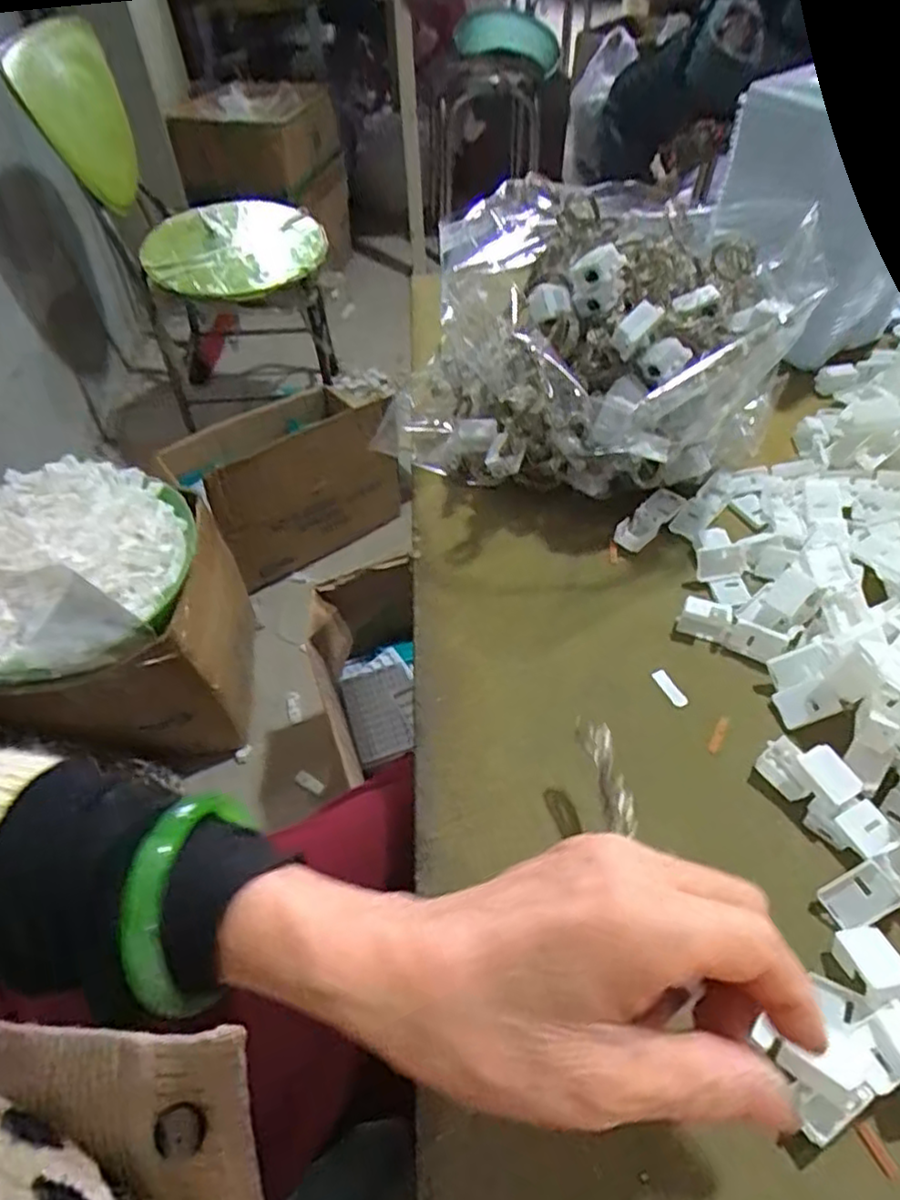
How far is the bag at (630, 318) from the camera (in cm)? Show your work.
Edge pixels: (440, 290), (828, 290)
Actual size ~ 24.4 cm
Size in the image = 828 - 440 = 388 px
Focal length ~ 680 px
Distance from the camera = focal length * actual size / size in the image = 680 * 24.4 / 388 = 42.8 cm
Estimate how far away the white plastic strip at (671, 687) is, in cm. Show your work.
Edge pixels: (655, 671), (685, 707)
Actual size ~ 2.4 cm
Size in the image = sqrt((685 - 655)**2 + (707 - 671)**2) = 47 px
Distance from the camera = focal length * actual size / size in the image = 680 * 2.4 / 47 = 34.7 cm
